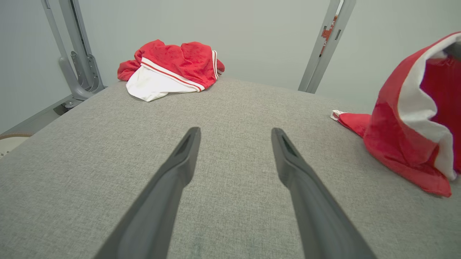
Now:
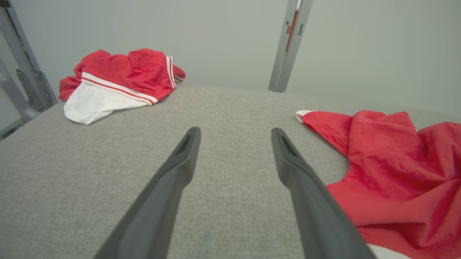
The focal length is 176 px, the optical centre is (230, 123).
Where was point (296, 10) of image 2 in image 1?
[335, 16]
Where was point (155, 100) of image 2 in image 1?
[202, 87]
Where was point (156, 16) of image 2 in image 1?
[200, 13]
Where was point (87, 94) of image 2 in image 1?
[146, 76]
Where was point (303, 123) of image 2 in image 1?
[338, 121]
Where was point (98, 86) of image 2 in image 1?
[154, 71]
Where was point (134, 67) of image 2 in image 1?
[186, 57]
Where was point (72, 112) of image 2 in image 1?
[134, 90]
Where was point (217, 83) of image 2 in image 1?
[248, 80]
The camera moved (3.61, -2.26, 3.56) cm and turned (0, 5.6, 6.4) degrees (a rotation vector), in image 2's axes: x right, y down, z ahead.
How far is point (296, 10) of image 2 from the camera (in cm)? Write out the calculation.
Same point in image 1: (335, 16)
Lens distortion: small
With the camera's turn undone = (335, 16) rotated by (0, -5.6, -6.4) degrees = (301, 12)
Parallax in x = 301 - 296 = 5 px, too small to triangulate
Depth ≈ 58.3 cm
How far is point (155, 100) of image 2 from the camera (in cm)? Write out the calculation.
Same point in image 1: (202, 87)
Lens distortion: small
With the camera's turn undone = (202, 87) rotated by (0, -5.6, -6.4) degrees = (180, 91)
Parallax in x = 180 - 155 = 25 px
Pixels from centre = 180 - 230 = -50 px
Depth = (focal length · move right - pixels from centre · move ahead) / parallax = (176 · 3.61 - (-50) · 3.56) / 25 = (635.36 - (-178)) / 25 = 813.36 / 25 = 32.5 cm
